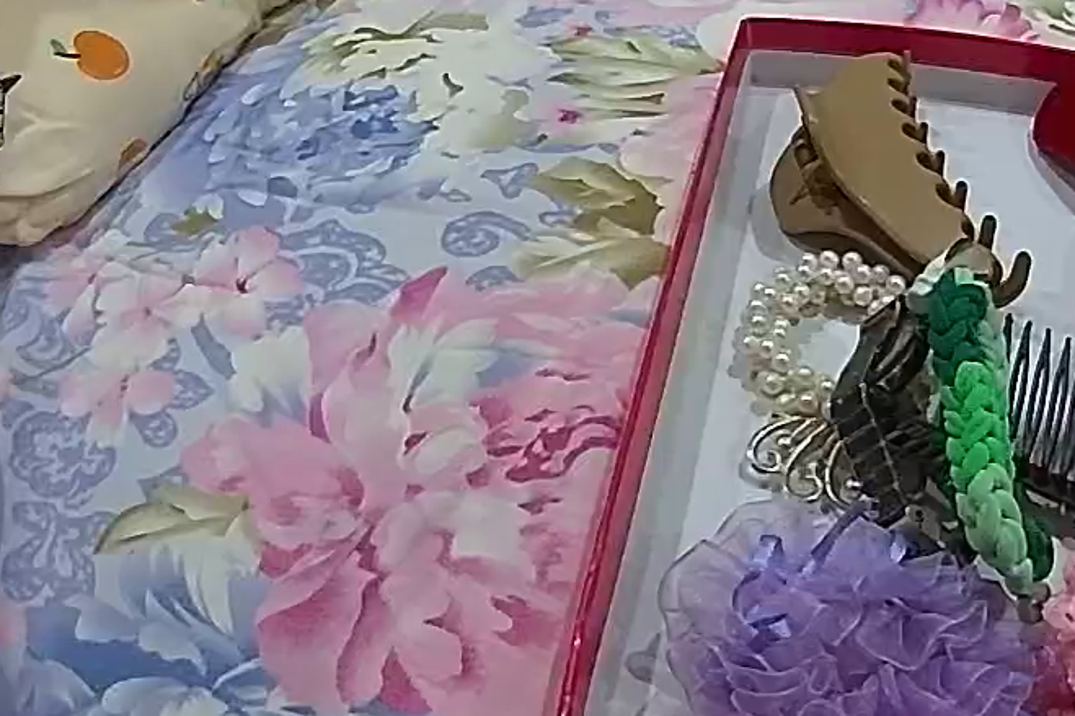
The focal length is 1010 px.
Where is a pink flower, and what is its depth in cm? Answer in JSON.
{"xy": [428, 496], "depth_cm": 26.0}
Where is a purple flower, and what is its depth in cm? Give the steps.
Pixel: (853, 672)
Edges: (667, 643), (1033, 707)
Size in pixels = √((1033 - 667)² + (707 - 643)²) = 372 px
Actual size ≈ 7.8 cm
Distance from the camera = focal length × actual size / size in pixels = 1010 × 7.8 / 372 = 21.2 cm
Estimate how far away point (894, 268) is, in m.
0.279
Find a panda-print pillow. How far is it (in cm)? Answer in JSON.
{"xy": [2, 46], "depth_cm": 31.5}
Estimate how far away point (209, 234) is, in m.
0.332
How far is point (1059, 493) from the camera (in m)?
0.237
